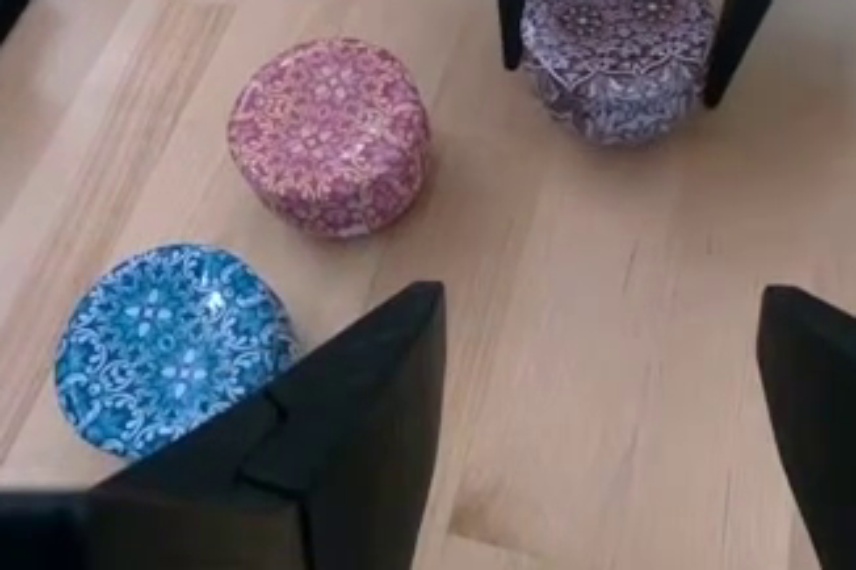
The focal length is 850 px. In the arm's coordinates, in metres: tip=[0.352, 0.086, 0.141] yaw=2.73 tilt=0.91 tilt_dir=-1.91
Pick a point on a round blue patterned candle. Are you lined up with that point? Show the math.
Round blue patterned candle: pixel (177, 342)
Going straight down, the gripper lands at: (613, 521)
Error right in the picture ~ -0.118 m
Error up in the picture ~ 0.041 m
Picture right, in the arm's axes = (cos(yaw), sin(yaw)) = (cos(2.73), sin(2.73)) = (-0.916, 0.400)
Picture up, in the arm's axes = (-sin(yaw), cos(yaw)) = (-0.400, -0.916)
Move = error right * picture right + error up * picture up = -0.118 * (-0.916, 0.400) + 0.041 * (-0.400, -0.916) = (0.092, -0.085) m
New position = tip + move = (0.352, 0.086) + (0.092, -0.085) = (0.444, 0.001) m
Length of the move = sqrt(0.092**2 + (-0.085)**2) = 0.125 m
Lined up (within 0.02 m)? 0.125 >= 0.02, so no
